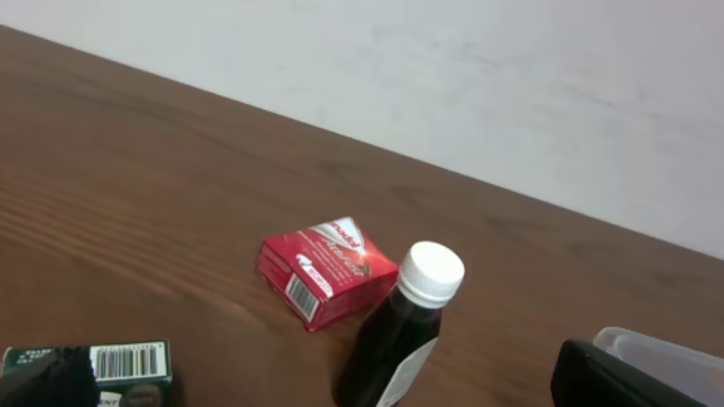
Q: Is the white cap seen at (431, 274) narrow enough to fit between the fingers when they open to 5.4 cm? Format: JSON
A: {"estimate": true}
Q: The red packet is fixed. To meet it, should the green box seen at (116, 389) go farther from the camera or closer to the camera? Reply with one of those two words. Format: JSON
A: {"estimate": "farther"}
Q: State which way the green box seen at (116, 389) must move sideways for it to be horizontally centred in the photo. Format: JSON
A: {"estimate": "right"}
